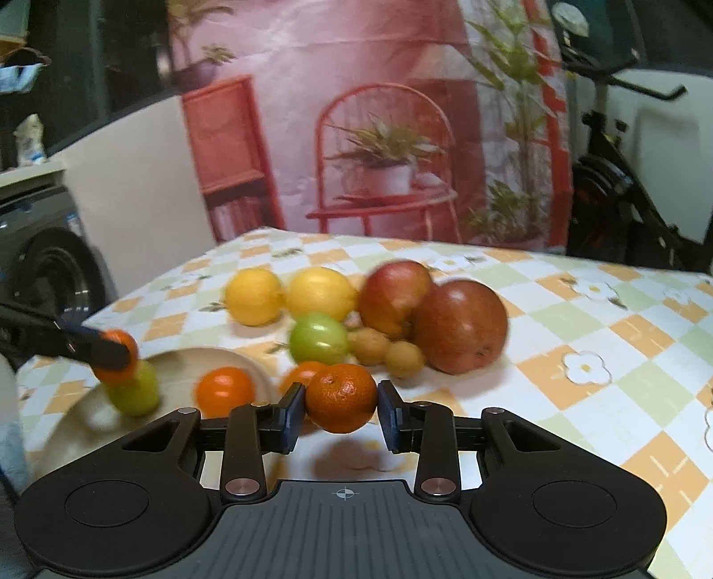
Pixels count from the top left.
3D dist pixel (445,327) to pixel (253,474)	16cm.
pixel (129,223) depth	108cm.
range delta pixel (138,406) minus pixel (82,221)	-82cm.
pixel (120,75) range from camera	91cm.
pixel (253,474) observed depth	6cm.
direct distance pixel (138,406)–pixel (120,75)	151cm.
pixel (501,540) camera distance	4cm.
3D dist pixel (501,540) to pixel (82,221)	153cm.
